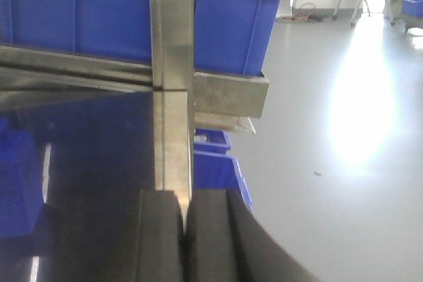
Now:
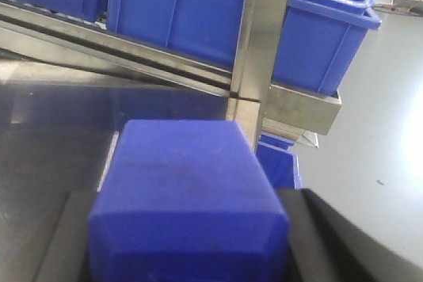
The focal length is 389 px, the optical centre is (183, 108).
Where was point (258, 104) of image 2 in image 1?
[186, 93]
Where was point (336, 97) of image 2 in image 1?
[262, 76]
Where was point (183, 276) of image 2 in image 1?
out of view
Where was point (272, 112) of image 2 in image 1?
[201, 103]
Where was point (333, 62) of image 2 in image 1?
[253, 39]
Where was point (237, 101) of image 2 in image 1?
[162, 94]
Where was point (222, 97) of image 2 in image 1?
[146, 93]
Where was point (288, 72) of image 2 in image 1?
[210, 57]
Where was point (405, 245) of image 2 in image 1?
[354, 228]
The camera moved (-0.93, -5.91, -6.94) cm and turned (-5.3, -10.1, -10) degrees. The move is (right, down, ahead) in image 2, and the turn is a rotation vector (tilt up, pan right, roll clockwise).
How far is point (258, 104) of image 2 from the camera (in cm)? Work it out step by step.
Match in image 1: (186, 93)
Lens distortion: small
Corrected for the turn = (186, 93) rotated by (5.3, 10.1, 10) degrees = (261, 63)
Shift in y = 63 - 104 = -41 px
Pixels from centre = 63 - 108 = -45 px
Depth = (focal length * move down - pixels from centre * move ahead) / shift = (389 * (-5.91) - (-45) * (-6.94)) / (-41) = (-2298.99 - 312.3) / (-41) = -2611.29 / (-41) = 63.7 cm
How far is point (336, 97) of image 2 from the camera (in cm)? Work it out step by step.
Match in image 1: (262, 76)
Lens distortion: small
Corrected for the turn = (262, 76) rotated by (5.3, 10.1, 10) degrees = (346, 58)
Shift in y = 58 - 97 = -39 px
Pixels from centre = 58 - 108 = -50 px
Depth = (focal length * move down - pixels from centre * move ahead) / shift = (389 * (-5.91) - (-50) * (-6.94)) / (-39) = (-2298.99 - 347) / (-39) = -2645.99 / (-39) = 67.8 cm
